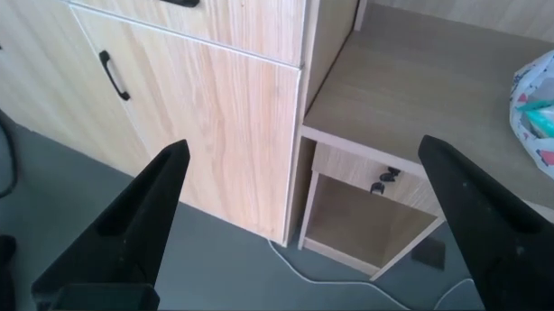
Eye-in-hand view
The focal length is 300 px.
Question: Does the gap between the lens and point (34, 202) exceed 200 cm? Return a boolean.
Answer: false

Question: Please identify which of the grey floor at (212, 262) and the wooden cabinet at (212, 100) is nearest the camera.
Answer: the wooden cabinet

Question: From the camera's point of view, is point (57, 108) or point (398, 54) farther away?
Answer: point (57, 108)

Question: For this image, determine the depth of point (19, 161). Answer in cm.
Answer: roughly 150.4 cm

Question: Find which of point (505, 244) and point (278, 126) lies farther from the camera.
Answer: point (278, 126)

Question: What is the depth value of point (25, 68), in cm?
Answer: roughly 82.1 cm

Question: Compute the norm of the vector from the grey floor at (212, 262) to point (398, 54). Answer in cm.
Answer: roughly 91.4 cm

